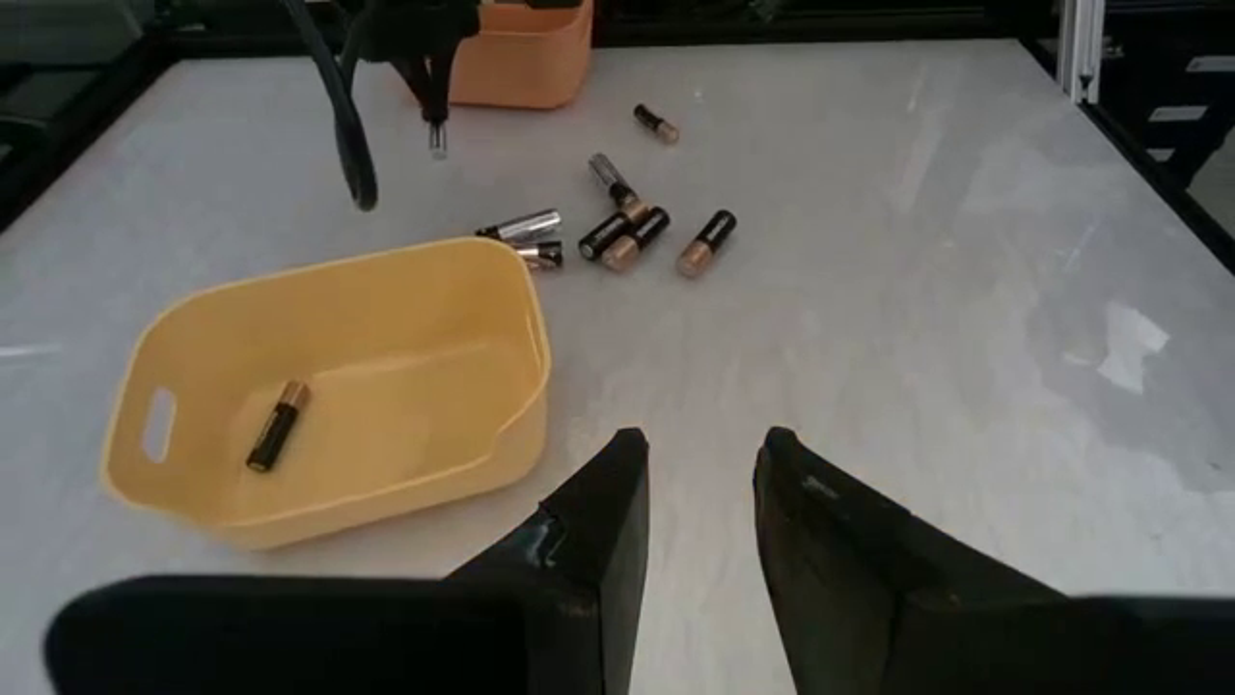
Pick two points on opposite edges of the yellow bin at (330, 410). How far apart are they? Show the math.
Physical size ≈ 11.0 cm
Edge pixels: (292, 270), (355, 525)
Size in pixels = sqrt((355 - 292)^2 + (525 - 270)^2) = 263 px
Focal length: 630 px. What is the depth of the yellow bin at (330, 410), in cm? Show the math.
Depth = focal length * physical size / size in pixels = 630 * 11.0 / 263 = 26.3 cm
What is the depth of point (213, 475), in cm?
26.1
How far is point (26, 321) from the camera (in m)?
0.335
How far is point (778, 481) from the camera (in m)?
0.086
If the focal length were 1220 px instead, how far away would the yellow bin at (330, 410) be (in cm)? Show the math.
Depth = focal length * physical size / size in pixels = 1220 * 11.0 / 263 = 51.0 cm
